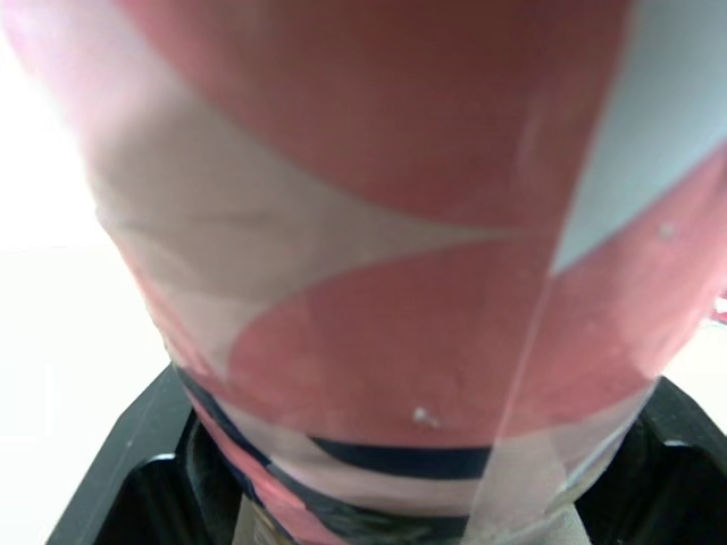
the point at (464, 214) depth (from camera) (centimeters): 4.3
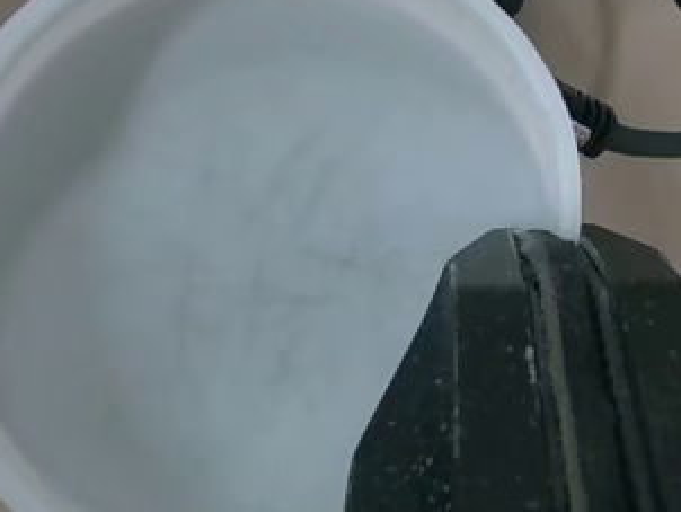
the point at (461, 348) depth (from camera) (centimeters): 6.8
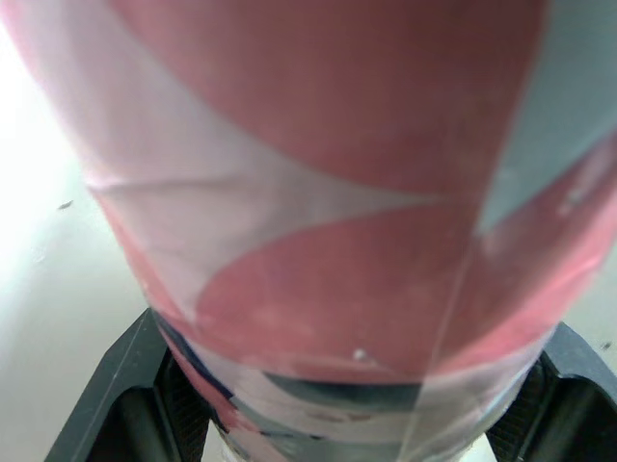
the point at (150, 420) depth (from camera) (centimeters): 6.4
